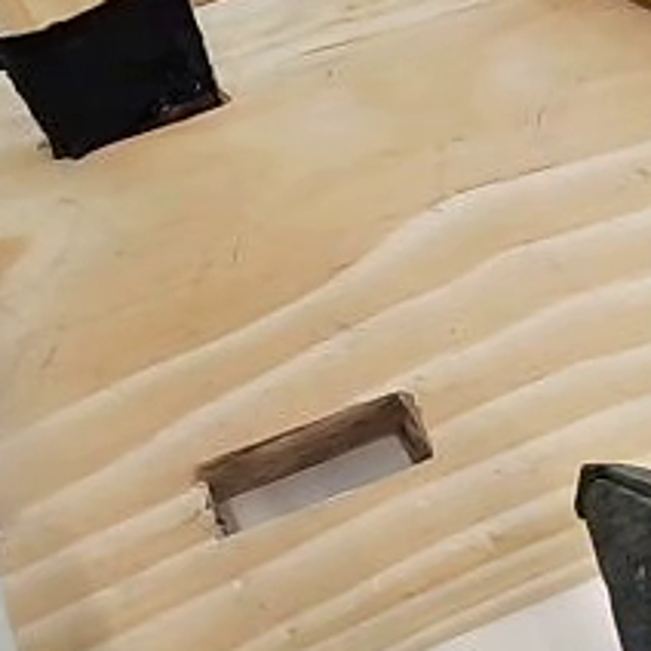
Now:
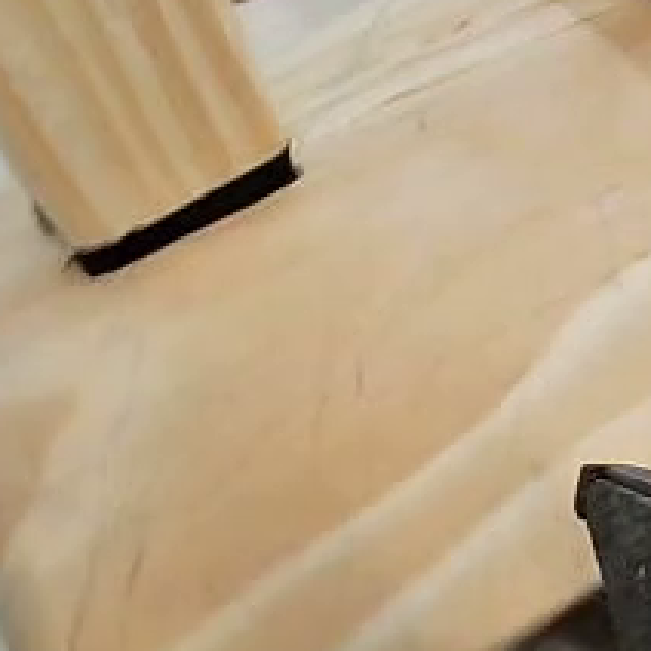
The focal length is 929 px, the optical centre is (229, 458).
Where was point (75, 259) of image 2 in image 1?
moved
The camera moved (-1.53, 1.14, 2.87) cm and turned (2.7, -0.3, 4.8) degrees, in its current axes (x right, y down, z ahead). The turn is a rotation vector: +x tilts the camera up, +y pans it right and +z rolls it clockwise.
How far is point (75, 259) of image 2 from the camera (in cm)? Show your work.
Same point in image 1: it moved, so can't triangulate
Estimated depth ≈ 15.3 cm
